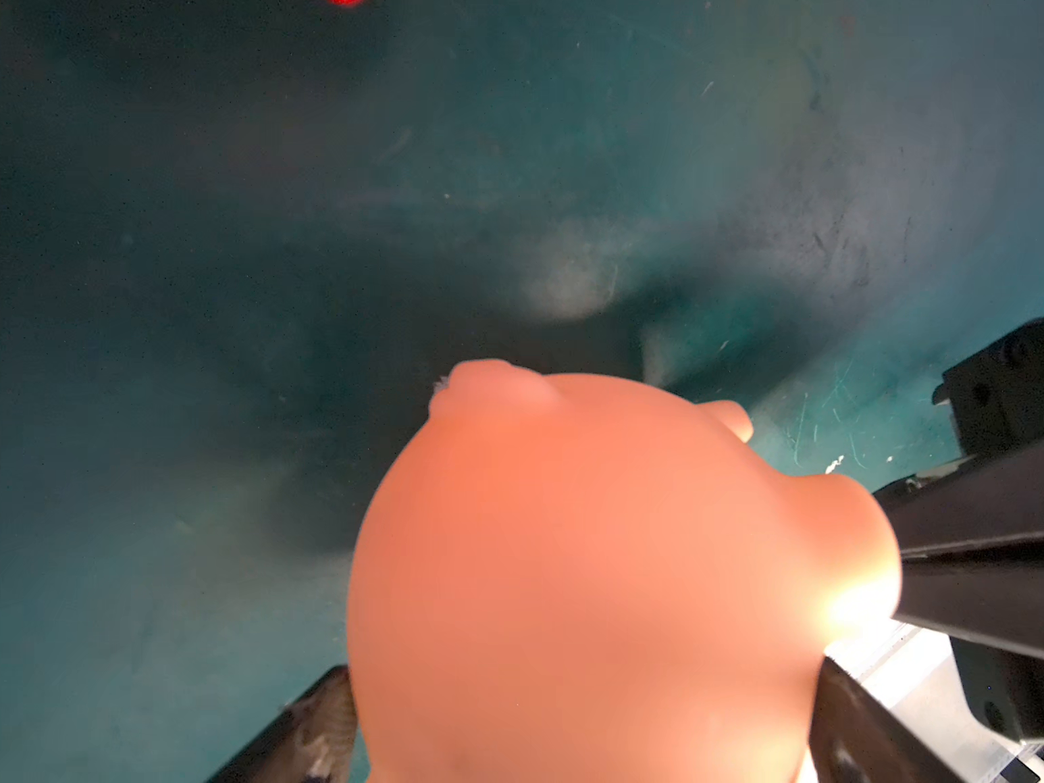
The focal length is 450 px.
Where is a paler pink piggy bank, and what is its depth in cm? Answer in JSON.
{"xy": [605, 587], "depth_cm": 7.5}
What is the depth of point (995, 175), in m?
0.192
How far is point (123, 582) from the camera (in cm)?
11.8
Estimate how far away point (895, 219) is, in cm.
17.9
